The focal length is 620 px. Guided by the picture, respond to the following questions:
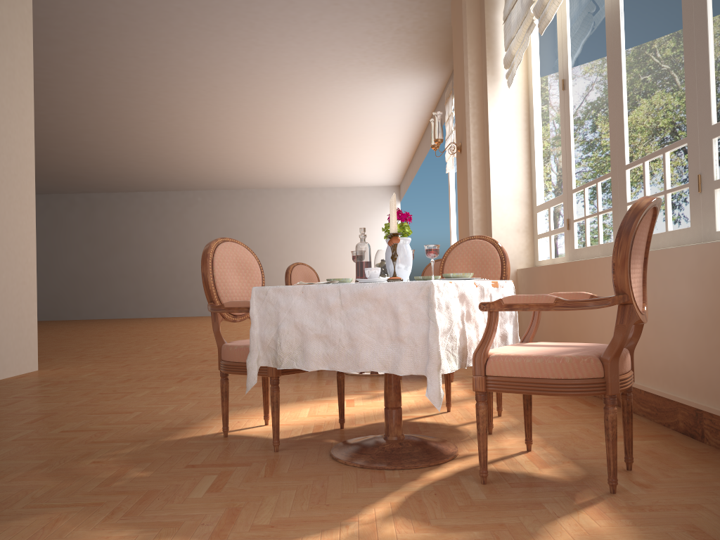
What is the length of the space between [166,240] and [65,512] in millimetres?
18715

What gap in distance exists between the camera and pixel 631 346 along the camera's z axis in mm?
2159

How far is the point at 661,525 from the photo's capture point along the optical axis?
167cm

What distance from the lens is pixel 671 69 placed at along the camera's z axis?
298 centimetres

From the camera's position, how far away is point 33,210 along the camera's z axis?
5.78m

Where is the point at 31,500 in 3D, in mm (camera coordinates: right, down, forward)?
(-1067, 723, 2024)

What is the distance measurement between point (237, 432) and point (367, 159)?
1343 centimetres

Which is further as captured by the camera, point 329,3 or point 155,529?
point 329,3

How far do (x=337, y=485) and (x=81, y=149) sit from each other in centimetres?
1384

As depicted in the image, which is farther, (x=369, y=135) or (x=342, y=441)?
(x=369, y=135)

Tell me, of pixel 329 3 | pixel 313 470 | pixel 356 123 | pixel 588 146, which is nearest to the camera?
pixel 313 470

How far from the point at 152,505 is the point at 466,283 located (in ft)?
4.14

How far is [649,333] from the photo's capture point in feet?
9.66

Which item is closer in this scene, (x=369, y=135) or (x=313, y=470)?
(x=313, y=470)

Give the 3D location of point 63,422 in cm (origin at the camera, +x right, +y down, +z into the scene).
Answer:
(-156, 76, 328)

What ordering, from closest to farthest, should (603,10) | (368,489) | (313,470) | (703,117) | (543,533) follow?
(543,533) → (368,489) → (313,470) → (703,117) → (603,10)

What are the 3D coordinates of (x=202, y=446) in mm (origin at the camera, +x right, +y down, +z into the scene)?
(-675, 727, 2679)

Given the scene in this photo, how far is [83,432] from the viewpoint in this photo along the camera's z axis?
3042 mm

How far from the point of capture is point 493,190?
5275 millimetres

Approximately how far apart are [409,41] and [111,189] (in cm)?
1365

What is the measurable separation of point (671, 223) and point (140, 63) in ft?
26.4

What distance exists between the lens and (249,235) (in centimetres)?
1982

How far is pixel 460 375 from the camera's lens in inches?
183
